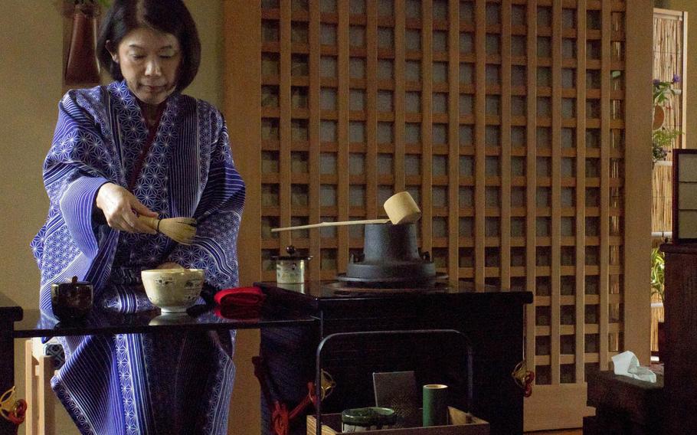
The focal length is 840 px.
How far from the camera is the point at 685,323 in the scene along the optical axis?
284cm

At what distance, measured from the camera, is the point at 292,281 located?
2.35 meters

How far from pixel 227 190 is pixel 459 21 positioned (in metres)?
1.78

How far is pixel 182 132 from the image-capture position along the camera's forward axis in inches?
94.3

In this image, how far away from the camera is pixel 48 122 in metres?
3.23

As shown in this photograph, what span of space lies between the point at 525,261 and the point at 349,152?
997 millimetres

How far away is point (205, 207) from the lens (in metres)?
2.44

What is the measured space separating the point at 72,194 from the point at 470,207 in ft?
7.03

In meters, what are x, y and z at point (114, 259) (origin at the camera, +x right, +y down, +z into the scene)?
(-0.63, 0.11, 2.24)

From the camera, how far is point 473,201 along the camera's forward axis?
151 inches

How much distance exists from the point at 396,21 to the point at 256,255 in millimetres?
1187

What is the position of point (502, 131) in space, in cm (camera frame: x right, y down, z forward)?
(70, -39, 383)

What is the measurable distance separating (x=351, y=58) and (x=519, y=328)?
1.92m

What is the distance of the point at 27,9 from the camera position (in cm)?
320

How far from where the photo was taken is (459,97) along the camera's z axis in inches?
151

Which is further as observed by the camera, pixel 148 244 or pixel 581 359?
pixel 581 359

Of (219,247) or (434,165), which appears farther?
(434,165)

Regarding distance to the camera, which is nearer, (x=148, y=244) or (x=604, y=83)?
(x=148, y=244)

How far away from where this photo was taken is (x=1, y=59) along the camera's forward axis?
3.17 metres

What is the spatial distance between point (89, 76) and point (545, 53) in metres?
2.08

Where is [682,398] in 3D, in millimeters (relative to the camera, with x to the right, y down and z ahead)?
(1129, 613, 2836)
